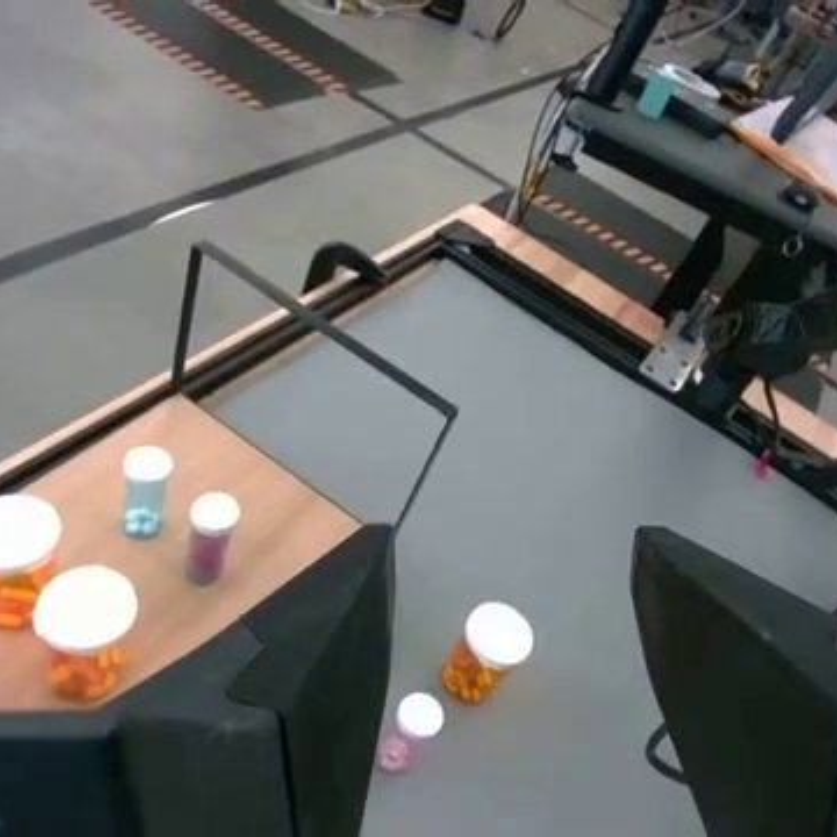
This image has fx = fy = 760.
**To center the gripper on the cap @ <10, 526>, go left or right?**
Left.

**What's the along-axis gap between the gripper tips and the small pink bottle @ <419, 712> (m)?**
0.248 metres.

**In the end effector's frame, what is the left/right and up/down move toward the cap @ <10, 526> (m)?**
0.224 metres left, 0.114 metres down.

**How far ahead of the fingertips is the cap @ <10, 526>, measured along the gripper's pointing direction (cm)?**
22.8 centimetres.

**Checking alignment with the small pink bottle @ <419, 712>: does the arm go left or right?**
Left.

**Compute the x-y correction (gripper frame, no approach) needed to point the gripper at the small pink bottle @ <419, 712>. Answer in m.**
0.027 metres left, 0.242 metres down.

